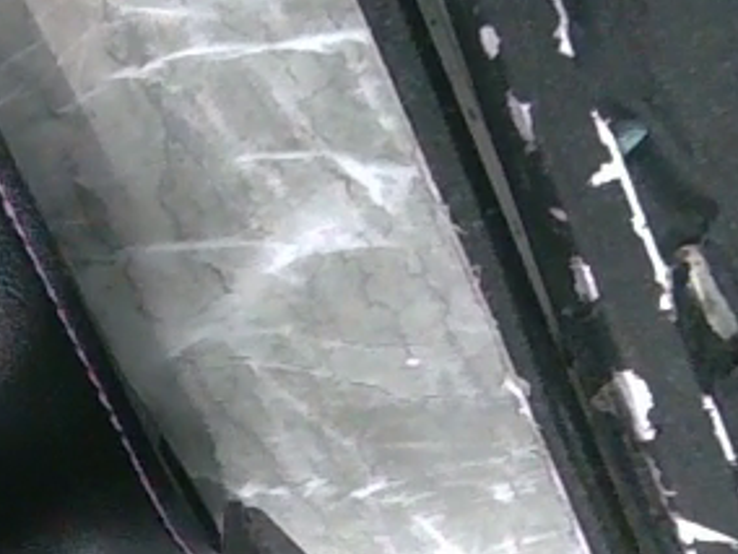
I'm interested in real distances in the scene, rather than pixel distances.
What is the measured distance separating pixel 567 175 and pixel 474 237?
1.4 cm

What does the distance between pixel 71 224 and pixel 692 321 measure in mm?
82

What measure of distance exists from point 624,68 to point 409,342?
0.04 m

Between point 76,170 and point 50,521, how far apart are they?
0.05 metres

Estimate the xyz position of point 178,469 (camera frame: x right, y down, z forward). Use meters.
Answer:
(-0.026, 0.026, 0.152)

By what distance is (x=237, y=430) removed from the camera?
0.16m

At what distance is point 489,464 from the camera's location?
159mm

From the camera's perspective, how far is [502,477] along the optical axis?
0.522ft

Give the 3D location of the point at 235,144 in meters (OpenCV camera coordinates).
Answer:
(-0.018, -0.017, 0.150)

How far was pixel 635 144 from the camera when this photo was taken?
0.15m

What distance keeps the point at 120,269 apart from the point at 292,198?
2.5cm

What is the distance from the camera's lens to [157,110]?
0.486 ft

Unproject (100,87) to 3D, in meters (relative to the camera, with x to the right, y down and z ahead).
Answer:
(-0.036, -0.025, 0.147)

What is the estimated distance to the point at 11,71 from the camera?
146 millimetres

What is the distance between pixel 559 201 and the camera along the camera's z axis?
0.500 ft

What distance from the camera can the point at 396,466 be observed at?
158 millimetres

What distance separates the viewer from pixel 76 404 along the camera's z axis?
0.450ft

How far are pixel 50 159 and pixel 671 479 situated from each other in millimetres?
94
